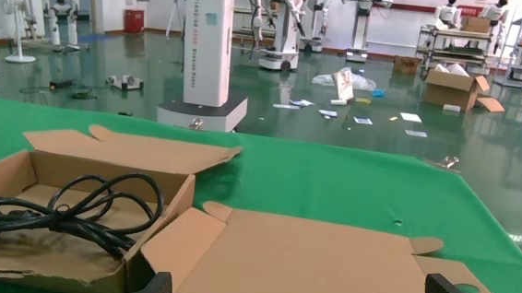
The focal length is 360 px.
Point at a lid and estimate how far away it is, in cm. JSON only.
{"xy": [168, 153], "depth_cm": 62.3}
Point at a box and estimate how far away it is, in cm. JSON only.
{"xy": [44, 259], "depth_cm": 38.2}
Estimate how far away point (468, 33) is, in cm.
593.7
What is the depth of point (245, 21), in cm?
577.5
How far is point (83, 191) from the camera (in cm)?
51.4
